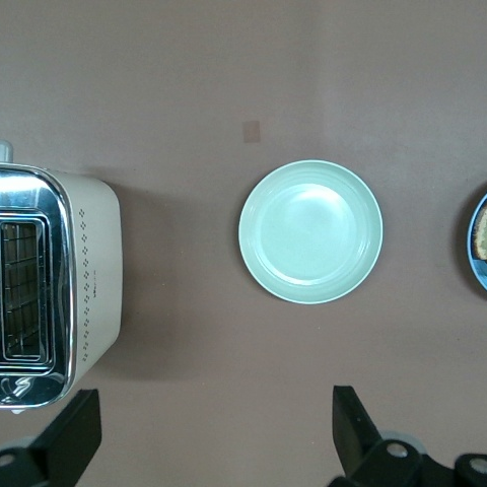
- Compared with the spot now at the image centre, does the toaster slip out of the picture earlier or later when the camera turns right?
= earlier
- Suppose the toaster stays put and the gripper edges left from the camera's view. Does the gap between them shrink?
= yes
